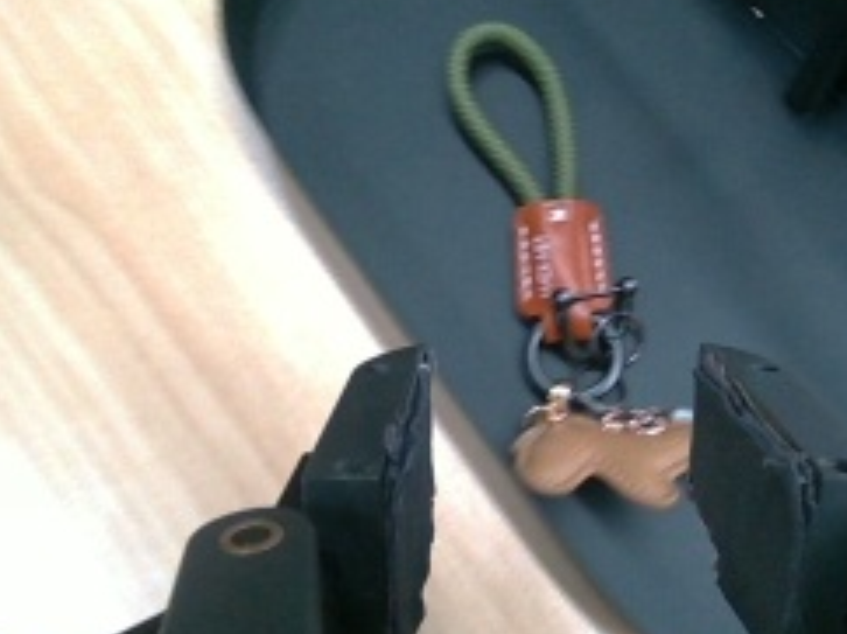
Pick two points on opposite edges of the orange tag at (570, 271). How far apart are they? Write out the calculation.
Physical size ≈ 2.6 cm
Opposite edges: (516, 271), (607, 271)
Size in the image = 607 - 516 = 91 px
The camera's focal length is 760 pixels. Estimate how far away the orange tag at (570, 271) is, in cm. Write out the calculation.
Depth = focal length * physical size / size in the image = 760 * 2.6 / 91 = 21.7 cm
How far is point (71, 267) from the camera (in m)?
0.224
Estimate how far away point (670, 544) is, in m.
0.201
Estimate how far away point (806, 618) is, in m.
0.076
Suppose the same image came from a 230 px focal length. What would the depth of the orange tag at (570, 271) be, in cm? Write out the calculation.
Depth = focal length * physical size / size in the image = 230 * 2.6 / 91 = 6.6 cm
